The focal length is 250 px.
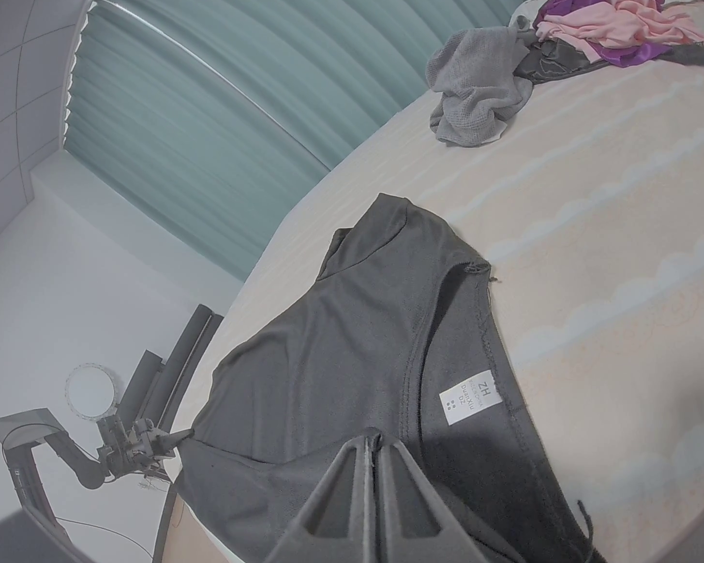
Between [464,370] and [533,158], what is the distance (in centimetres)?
20.7

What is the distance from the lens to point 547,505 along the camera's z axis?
5.7 cm

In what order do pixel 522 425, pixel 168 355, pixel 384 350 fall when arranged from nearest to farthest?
pixel 522 425, pixel 384 350, pixel 168 355

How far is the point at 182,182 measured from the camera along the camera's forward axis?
6.072 feet

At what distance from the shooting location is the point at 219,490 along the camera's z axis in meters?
0.22

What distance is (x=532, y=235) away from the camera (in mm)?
148

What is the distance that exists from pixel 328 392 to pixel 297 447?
0.182 ft

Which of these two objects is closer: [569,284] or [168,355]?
[569,284]

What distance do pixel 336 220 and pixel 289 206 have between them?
1548 millimetres

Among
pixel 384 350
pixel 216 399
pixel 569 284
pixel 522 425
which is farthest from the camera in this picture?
pixel 216 399

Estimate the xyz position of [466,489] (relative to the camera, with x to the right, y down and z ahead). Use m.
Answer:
(0.051, 0.093, 0.083)

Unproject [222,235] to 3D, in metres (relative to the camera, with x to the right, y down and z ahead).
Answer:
(-1.238, -0.456, 2.278)

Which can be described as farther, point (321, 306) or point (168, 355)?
point (168, 355)

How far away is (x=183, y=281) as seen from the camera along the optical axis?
221.1 centimetres

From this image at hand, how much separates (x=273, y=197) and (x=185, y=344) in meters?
1.50

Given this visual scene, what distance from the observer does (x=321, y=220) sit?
65.4 centimetres

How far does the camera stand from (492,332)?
12.9 centimetres

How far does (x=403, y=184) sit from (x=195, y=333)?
94.49 inches

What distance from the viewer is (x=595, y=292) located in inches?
3.79

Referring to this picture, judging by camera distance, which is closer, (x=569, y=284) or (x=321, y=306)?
(x=569, y=284)

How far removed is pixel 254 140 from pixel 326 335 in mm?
1784

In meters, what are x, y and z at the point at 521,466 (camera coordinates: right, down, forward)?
(0.073, 0.078, 0.076)

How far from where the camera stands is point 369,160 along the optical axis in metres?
0.72
